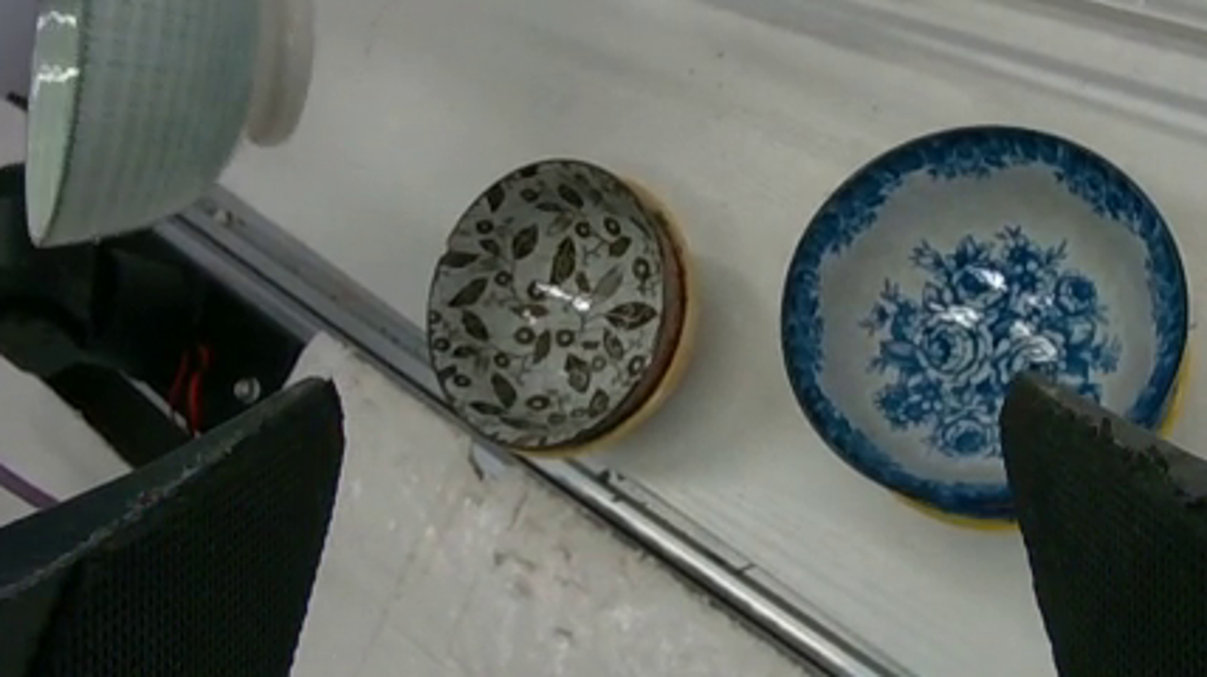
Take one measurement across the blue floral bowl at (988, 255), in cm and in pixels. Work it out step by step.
Physical size ≈ 11.6 cm
Edge pixels: (810, 422), (1151, 206)
Size in the image = √((1151 - 810)² + (422 - 206)²) = 404 px
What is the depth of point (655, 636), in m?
0.439
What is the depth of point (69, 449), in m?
0.646
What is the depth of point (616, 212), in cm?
46.0
